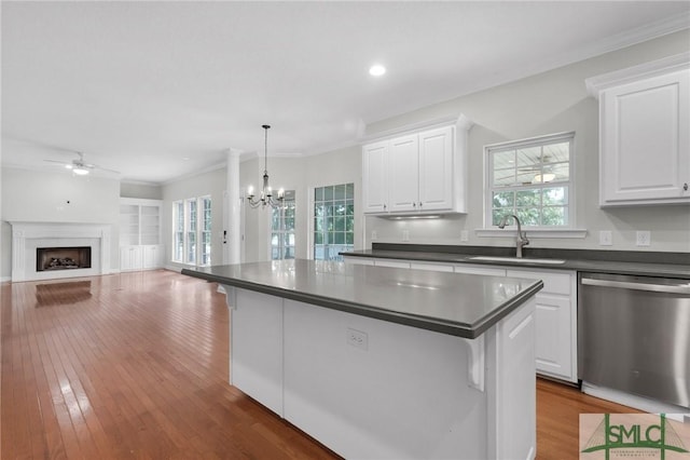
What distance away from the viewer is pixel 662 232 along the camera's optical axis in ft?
7.97

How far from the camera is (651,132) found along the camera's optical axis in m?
2.28

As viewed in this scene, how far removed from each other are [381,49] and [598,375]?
3057mm

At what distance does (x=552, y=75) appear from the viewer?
9.61 feet

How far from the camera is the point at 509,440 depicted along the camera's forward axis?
1225 millimetres

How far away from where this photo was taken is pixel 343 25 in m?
2.41

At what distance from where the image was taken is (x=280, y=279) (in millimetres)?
1742

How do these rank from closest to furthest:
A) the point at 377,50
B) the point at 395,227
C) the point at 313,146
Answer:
1. the point at 377,50
2. the point at 395,227
3. the point at 313,146

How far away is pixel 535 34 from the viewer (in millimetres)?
2543

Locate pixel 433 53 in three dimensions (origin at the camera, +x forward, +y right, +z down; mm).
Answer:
(2797, 800, -1586)

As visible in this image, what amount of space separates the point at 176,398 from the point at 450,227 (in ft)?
10.2

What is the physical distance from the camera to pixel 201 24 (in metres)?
2.40

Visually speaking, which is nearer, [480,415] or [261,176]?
[480,415]

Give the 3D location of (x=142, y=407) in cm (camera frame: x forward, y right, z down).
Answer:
(216, -141, 123)

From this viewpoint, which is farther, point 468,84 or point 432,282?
point 468,84

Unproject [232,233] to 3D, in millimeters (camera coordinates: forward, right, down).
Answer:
(5918, -2145, 72)

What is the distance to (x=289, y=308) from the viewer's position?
72.8 inches

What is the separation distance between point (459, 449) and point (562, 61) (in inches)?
129

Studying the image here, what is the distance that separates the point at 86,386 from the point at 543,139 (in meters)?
4.54

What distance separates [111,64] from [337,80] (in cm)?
217

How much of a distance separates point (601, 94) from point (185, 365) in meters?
4.21

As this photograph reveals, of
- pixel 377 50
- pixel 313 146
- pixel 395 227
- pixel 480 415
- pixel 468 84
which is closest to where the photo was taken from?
pixel 480 415

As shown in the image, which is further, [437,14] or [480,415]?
[437,14]
